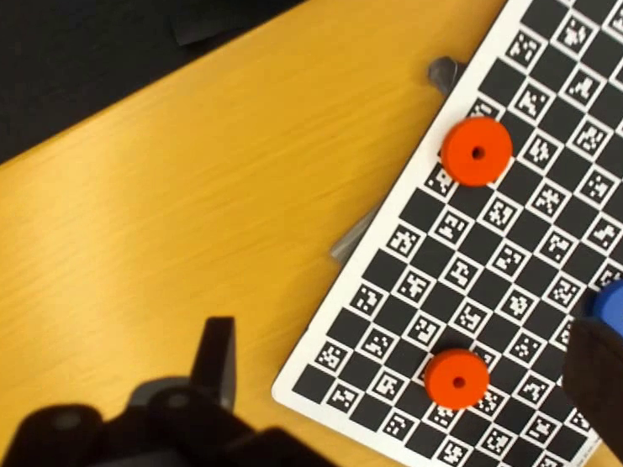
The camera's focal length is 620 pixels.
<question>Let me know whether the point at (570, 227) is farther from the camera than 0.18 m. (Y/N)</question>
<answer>Y</answer>
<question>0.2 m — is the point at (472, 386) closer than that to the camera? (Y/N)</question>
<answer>N</answer>
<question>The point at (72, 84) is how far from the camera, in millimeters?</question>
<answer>Its depth is about 1378 mm.</answer>
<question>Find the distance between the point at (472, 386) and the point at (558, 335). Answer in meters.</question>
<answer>0.060 m or so.</answer>
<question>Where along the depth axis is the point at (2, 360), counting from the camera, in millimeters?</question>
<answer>379 mm.</answer>
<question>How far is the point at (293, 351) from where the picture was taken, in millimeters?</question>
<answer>About 360 mm from the camera.</answer>
